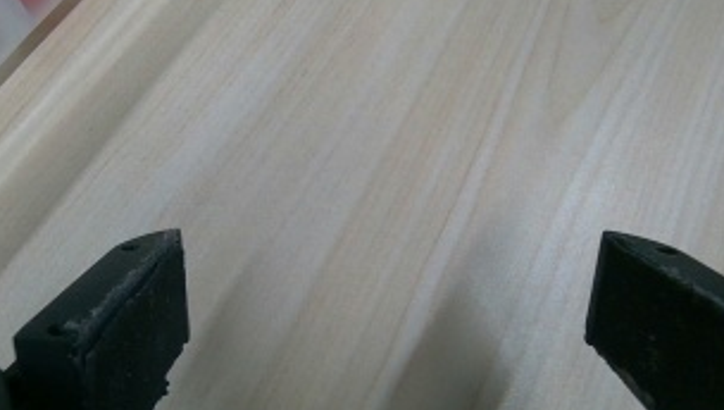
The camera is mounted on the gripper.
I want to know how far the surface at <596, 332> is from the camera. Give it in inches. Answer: The camera is 3.6 in from the surface at <596, 332>.
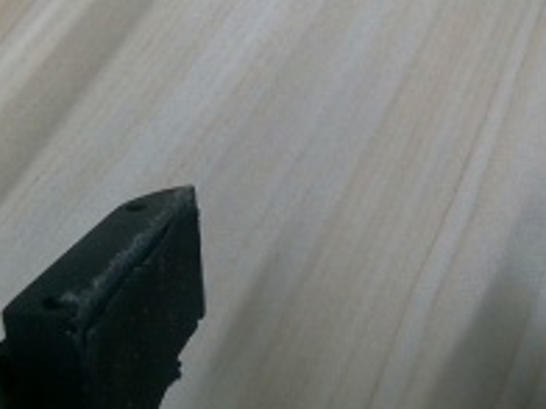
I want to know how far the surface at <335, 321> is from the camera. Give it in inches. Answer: The camera is 4.8 in from the surface at <335, 321>.
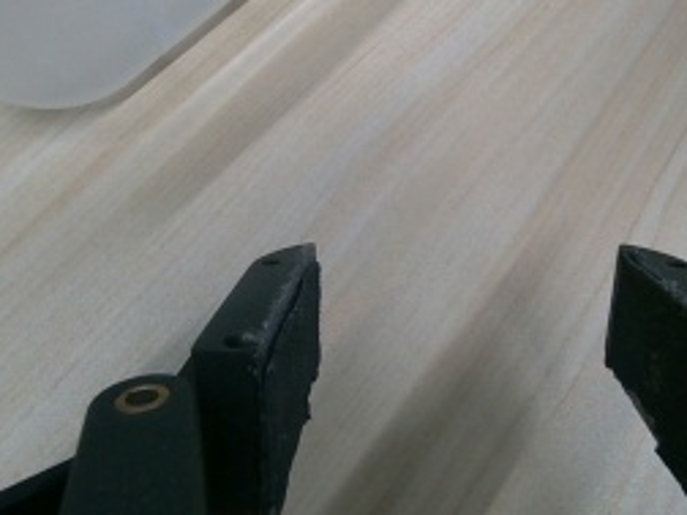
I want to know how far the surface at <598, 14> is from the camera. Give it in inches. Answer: The camera is 6.3 in from the surface at <598, 14>.
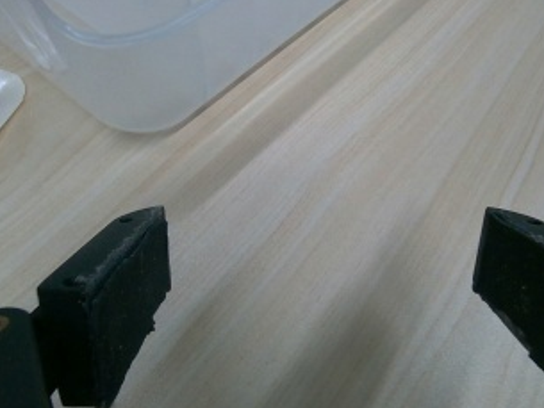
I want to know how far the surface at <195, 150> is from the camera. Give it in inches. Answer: The camera is 5.9 in from the surface at <195, 150>.
